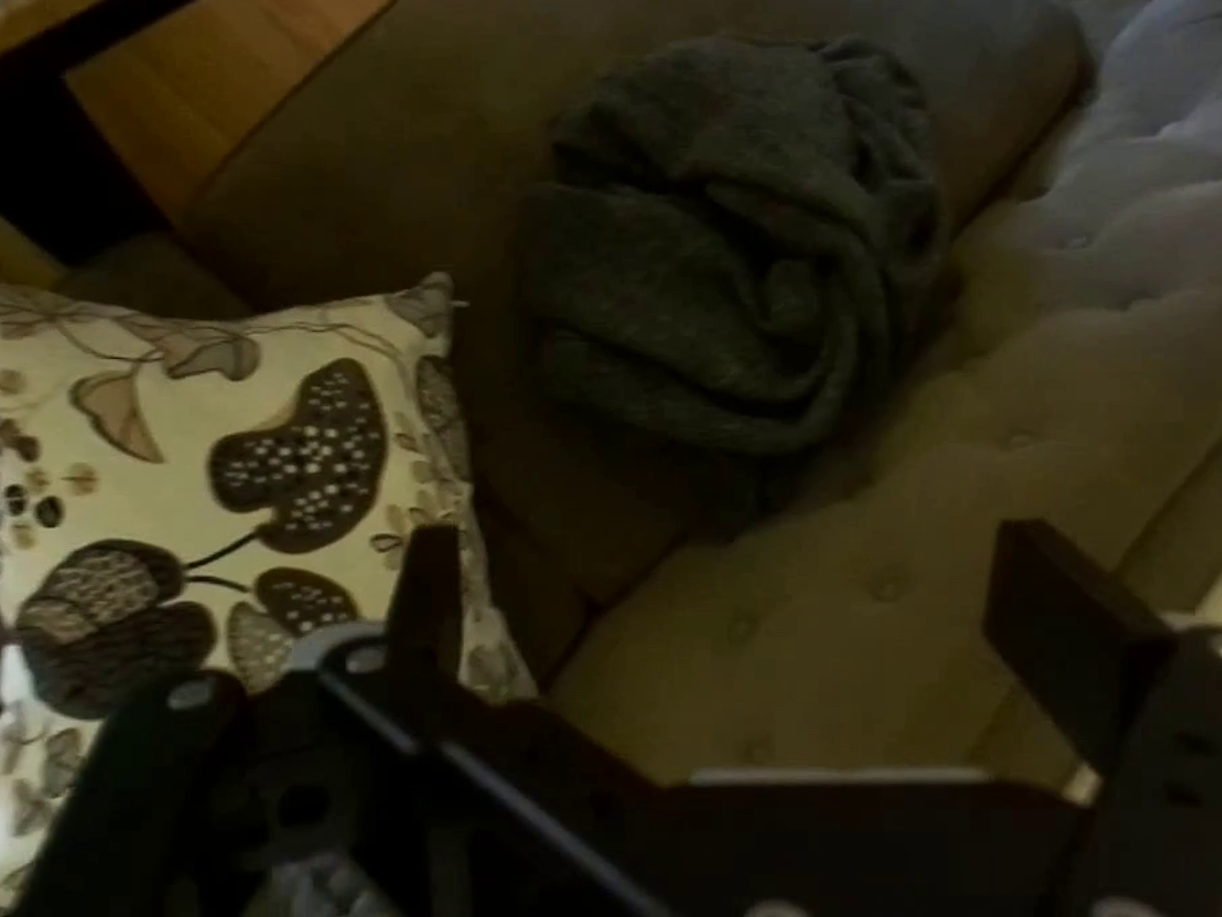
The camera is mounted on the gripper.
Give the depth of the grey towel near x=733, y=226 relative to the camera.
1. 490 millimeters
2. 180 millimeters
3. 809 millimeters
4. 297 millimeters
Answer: 3
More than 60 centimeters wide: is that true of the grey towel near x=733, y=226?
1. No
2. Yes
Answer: 1
